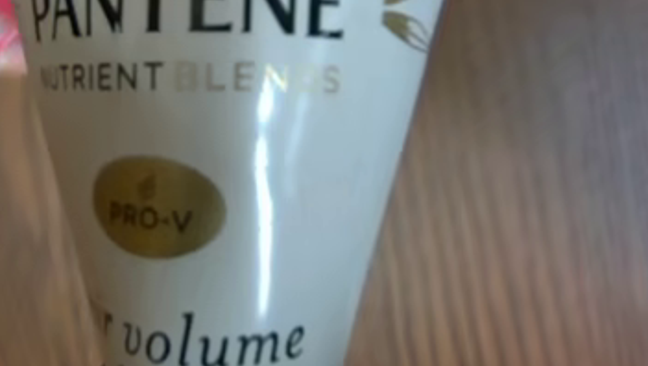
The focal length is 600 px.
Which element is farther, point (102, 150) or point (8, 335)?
point (8, 335)

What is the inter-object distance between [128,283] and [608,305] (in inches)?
11.55

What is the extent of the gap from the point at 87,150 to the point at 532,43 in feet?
0.832

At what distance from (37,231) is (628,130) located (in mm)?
275

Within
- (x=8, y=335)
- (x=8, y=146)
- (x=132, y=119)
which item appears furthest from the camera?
(x=8, y=335)

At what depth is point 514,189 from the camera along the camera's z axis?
0.291 metres

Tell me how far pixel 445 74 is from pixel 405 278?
0.096 m

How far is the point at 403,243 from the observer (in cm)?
29.2

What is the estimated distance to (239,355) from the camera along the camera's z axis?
59mm

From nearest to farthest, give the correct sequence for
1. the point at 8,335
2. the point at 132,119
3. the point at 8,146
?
the point at 132,119 < the point at 8,146 < the point at 8,335

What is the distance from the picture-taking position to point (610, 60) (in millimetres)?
281

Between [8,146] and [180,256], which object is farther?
[8,146]

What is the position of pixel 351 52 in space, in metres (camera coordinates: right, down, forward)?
(0.003, -0.013, 0.058)

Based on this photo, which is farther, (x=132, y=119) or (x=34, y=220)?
(x=34, y=220)

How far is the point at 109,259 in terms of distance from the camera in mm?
58

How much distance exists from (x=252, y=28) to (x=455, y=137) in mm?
238

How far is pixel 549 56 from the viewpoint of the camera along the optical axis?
278 millimetres

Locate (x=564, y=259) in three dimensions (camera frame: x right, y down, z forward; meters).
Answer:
(0.107, 0.034, 0.300)

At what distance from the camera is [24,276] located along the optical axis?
0.280 metres

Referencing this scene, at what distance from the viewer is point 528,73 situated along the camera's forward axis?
27.9 cm

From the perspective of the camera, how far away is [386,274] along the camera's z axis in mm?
295

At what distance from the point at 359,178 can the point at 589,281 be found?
0.891 ft

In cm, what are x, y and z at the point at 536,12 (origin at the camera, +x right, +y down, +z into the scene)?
(9.1, -7.5, 27.3)
